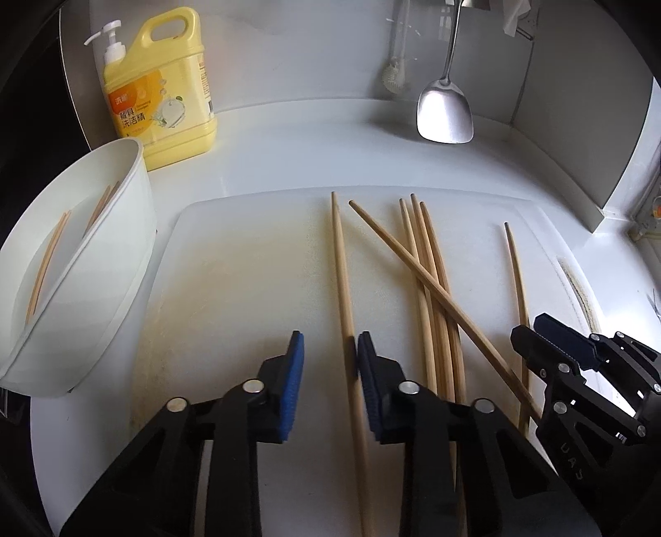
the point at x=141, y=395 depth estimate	10.6 centimeters
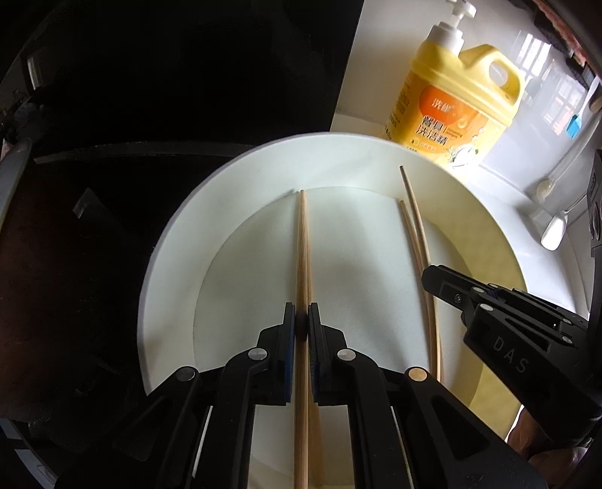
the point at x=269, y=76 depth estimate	17.2 centimeters
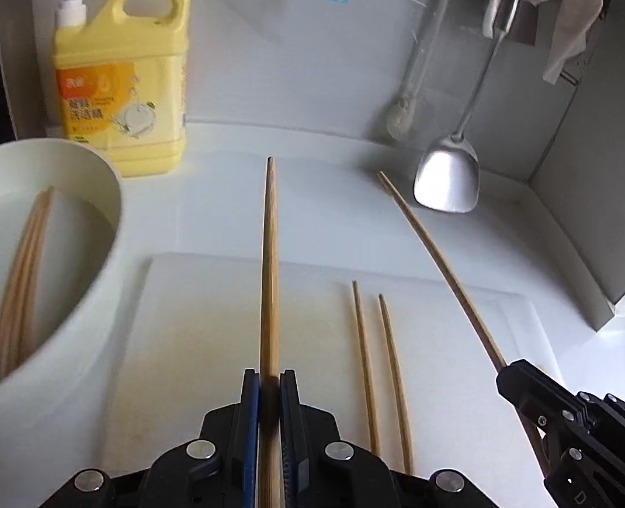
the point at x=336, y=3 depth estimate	33.5 centimeters
